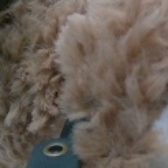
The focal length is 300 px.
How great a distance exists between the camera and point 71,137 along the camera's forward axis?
3.13 inches

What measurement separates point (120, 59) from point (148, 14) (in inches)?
0.47

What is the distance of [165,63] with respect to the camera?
64 mm

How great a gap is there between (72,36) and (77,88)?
1.3cm

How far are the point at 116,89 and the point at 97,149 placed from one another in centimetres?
1.5

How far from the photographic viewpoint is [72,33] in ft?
0.244

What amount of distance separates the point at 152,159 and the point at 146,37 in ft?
0.091

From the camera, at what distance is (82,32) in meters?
0.073

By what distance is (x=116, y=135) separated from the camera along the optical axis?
0.069m

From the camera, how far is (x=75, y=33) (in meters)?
0.074

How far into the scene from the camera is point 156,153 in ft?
0.216

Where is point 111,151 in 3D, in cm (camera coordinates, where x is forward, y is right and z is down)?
(7.0, 0.7, 1.6)

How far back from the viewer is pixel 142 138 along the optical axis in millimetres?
67

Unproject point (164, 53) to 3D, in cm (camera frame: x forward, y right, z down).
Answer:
(6.5, 1.8, -0.7)

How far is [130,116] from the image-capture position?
2.66 inches

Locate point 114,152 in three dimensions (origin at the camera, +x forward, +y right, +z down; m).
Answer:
(0.070, 0.007, 0.016)
